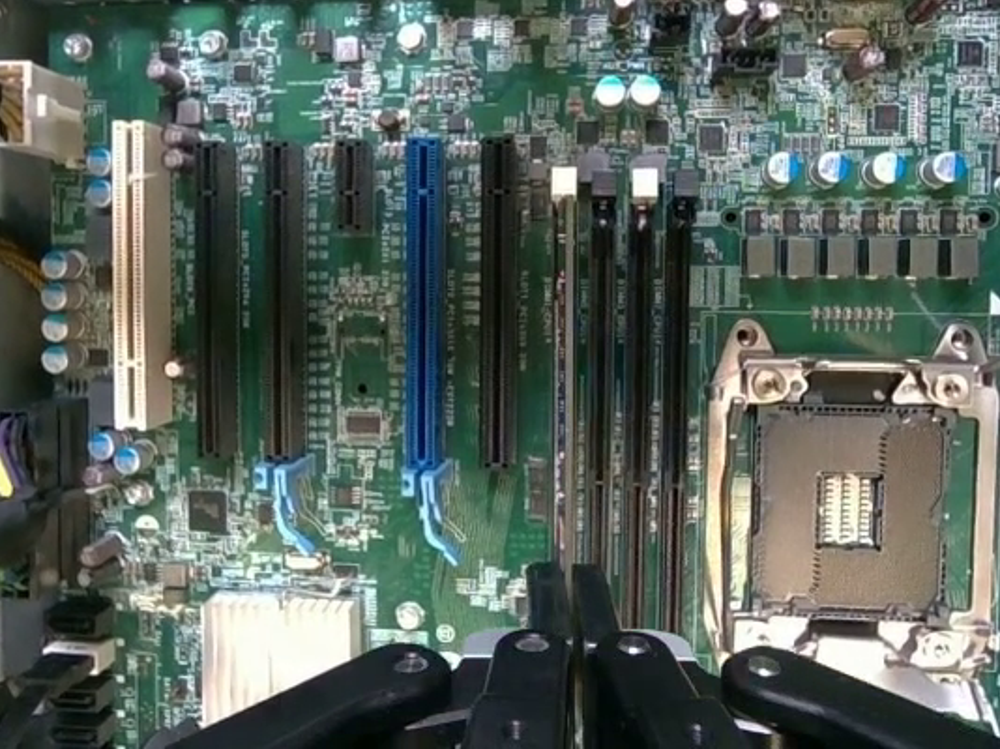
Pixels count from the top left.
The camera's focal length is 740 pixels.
**Question:** Not the length, the width: how wide is the empty processor socket? Measure in meters.
**Answer:** 0.047 metres

**Question:** Compute the depth of the empty processor socket in camera coordinates. Measure in meters.
**Answer:** 0.200 metres

